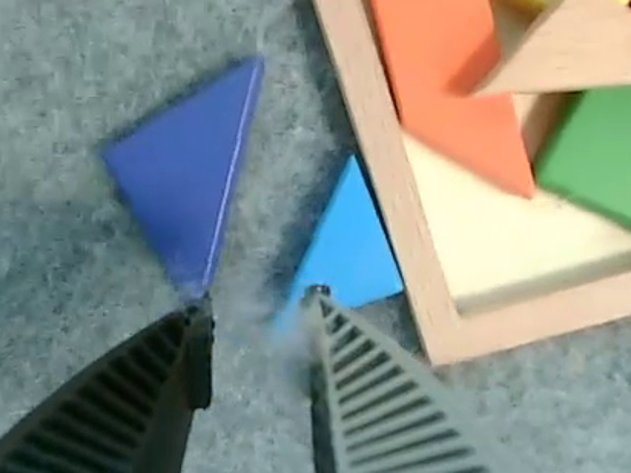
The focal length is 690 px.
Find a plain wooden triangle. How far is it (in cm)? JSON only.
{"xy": [591, 42], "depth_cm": 14.8}
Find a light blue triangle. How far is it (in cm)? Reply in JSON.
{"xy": [349, 255], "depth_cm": 16.5}
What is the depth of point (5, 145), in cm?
18.6
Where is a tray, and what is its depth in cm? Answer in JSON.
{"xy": [568, 300], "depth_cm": 16.0}
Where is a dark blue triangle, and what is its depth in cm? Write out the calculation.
Position in the image: (186, 174)
Endpoints: (104, 147), (236, 179)
Size in pixels = √((236 - 104)² + (179 - 147)²) = 136 px
True size ≈ 3.4 cm
Distance from the camera = focal length × true size / size in pixels = 690 × 3.4 / 136 = 17.2 cm
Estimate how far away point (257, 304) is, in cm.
17.8
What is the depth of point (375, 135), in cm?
16.3
